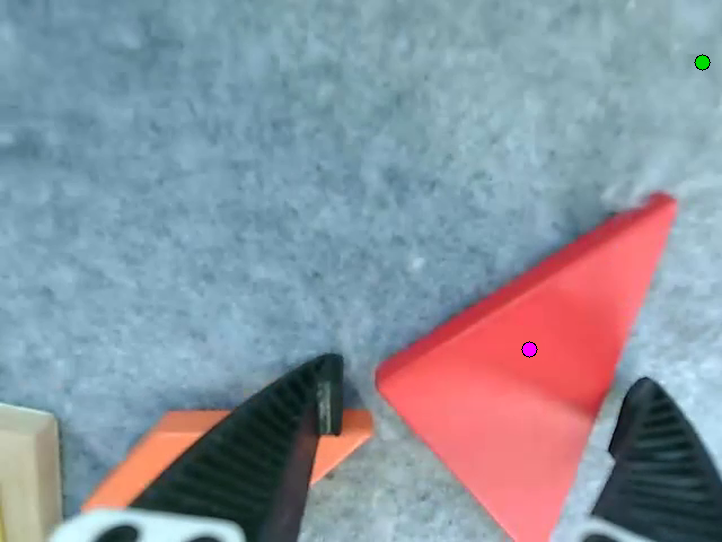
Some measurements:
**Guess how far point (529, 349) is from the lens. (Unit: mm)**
106

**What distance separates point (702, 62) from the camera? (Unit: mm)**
90

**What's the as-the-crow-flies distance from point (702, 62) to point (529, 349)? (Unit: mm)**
61

